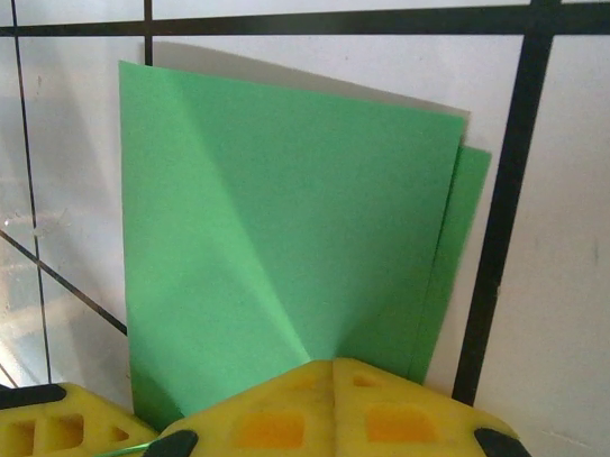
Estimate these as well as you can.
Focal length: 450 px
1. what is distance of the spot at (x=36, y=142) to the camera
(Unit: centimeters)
Roughly 19 cm
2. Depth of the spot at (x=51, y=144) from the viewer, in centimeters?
Roughly 18 cm
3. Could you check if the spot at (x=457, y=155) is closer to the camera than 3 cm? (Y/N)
N
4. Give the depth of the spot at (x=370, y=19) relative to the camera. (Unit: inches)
Roughly 3 in
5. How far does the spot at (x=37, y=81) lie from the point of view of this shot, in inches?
Roughly 7 in
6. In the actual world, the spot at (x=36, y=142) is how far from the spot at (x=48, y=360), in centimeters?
Roughly 11 cm
